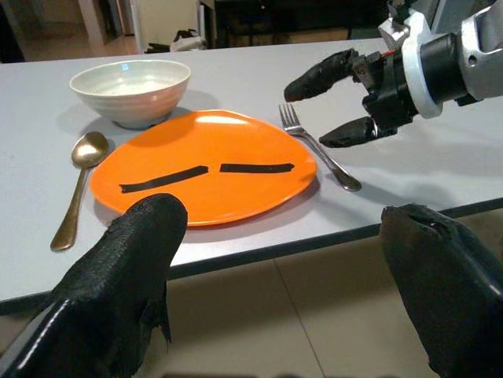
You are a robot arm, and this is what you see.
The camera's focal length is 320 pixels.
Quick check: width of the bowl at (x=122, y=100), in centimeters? roughly 12.1 centimeters
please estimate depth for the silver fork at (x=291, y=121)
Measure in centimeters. roughly 43.9 centimeters
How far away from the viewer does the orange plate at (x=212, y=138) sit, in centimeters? roughly 40.4 centimeters
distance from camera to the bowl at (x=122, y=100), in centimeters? roughly 36.7 centimeters
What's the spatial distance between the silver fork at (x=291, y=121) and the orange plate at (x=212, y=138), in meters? roughly 0.112 meters
